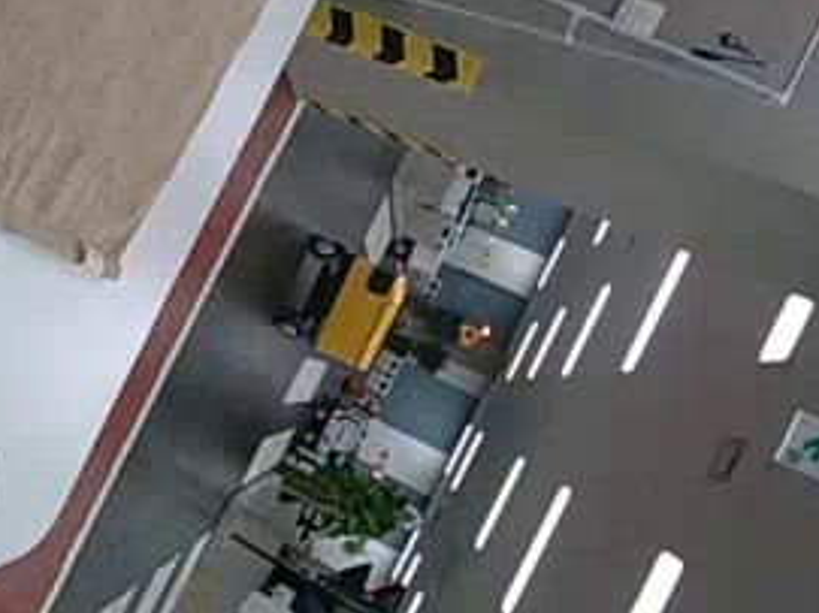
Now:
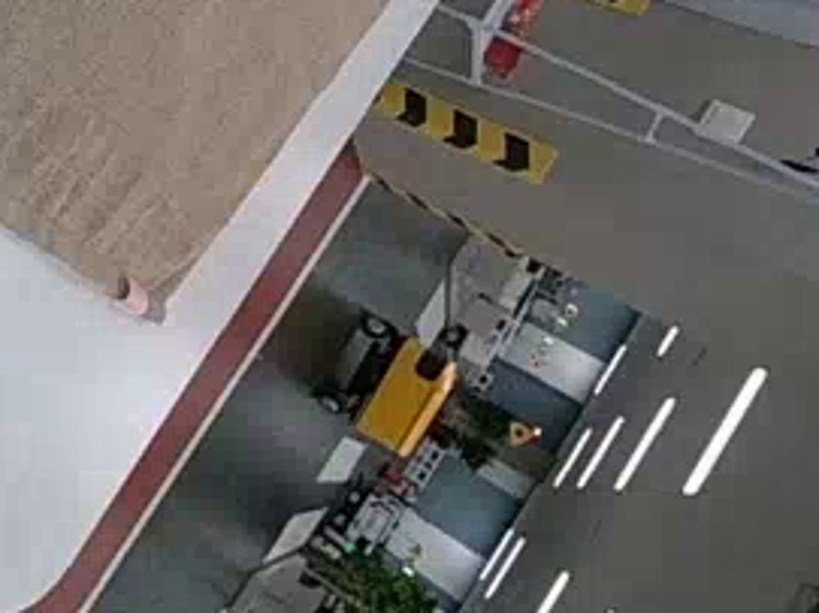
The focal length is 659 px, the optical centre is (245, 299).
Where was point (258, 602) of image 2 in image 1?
[240, 522]
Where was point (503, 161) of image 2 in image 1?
[432, 73]
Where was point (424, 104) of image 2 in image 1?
[351, 22]
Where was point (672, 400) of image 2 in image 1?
[608, 287]
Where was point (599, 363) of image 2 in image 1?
[541, 258]
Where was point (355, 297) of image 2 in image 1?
[301, 222]
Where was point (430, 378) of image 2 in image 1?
[382, 293]
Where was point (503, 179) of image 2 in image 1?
[434, 91]
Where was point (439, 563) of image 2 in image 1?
[406, 463]
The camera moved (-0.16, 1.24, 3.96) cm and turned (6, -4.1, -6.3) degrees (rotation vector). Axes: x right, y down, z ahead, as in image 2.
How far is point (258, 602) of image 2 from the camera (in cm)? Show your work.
In image 1: (240, 522)
Lens distortion: small
Without the rotation = (240, 522) rotated by (-6, 4.1, 6.3) degrees = (259, 603)
Disparity in x = 259 − 258 = 1 px, too small to triangulate
Estimated depth ≈ 675.4 cm
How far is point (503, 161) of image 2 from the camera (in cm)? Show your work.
In image 1: (432, 73)
Lens distortion: small
Without the rotation = (432, 73) rotated by (-6, 4.1, 6.3) degrees = (498, 167)
Disparity in y = 167 − 161 = 6 px, too small to triangulate
Estimated depth ≈ 217.8 cm
